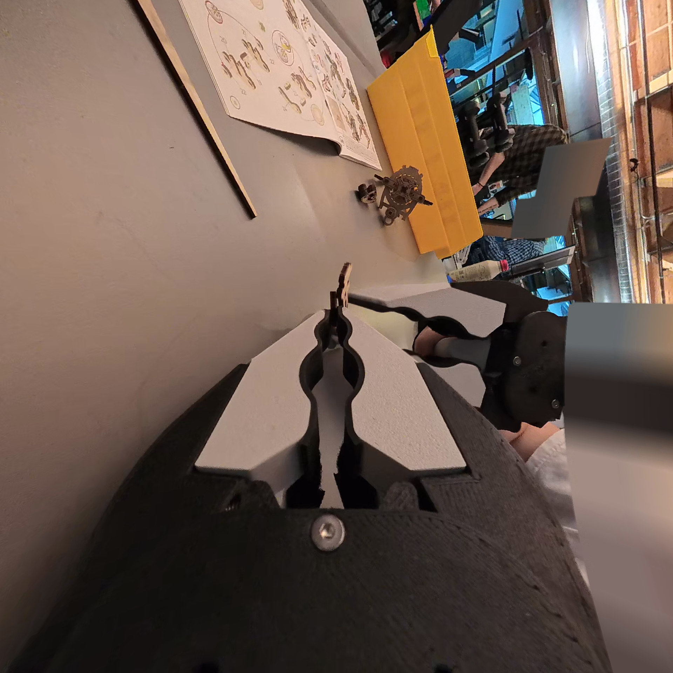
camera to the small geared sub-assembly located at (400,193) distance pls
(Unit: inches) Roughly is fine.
13 inches.
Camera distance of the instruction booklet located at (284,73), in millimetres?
197 millimetres.
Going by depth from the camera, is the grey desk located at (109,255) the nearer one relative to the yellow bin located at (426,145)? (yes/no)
Yes.
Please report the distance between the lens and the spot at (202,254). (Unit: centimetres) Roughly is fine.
12 centimetres.
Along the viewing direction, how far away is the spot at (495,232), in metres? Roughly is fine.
1.25 metres.
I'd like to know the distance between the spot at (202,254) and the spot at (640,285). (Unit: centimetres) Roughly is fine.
704 centimetres.
